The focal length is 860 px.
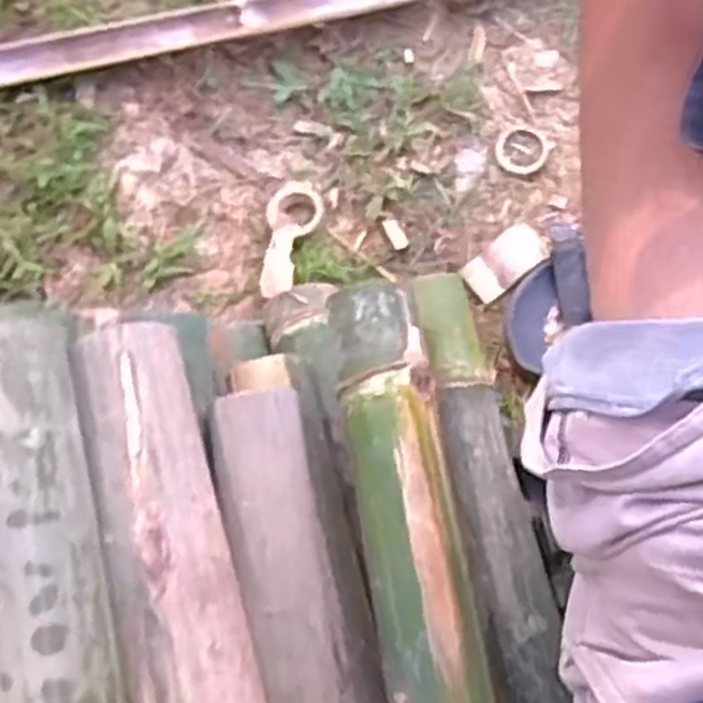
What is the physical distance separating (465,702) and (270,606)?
135mm

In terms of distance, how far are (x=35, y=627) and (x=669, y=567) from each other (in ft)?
1.040

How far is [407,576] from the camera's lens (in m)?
0.561

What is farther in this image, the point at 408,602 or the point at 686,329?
the point at 408,602

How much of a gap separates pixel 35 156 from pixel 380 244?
345mm

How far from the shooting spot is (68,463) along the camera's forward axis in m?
0.523

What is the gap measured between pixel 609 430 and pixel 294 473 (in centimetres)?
26.1

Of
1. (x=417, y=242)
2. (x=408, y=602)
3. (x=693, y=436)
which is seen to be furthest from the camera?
(x=417, y=242)

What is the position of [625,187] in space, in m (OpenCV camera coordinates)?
(0.124, -0.074, 0.369)

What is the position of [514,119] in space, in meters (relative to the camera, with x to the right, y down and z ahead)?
(0.164, -0.233, 0.834)

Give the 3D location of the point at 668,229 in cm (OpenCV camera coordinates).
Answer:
(13.9, -5.3, 35.8)

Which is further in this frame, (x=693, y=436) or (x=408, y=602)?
(x=408, y=602)

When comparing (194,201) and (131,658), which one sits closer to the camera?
(131,658)

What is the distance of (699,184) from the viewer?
0.347 m

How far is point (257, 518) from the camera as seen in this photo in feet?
1.944

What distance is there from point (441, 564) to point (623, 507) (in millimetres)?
190

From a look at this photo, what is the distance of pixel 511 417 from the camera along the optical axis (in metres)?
0.763

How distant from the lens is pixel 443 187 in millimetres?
832

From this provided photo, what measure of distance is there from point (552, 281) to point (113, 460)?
0.401 metres

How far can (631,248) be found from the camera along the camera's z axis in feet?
1.227

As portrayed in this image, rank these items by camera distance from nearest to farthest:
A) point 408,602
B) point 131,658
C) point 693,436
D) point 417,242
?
point 693,436 < point 131,658 < point 408,602 < point 417,242

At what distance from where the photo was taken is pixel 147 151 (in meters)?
0.896

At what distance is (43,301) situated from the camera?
0.860m
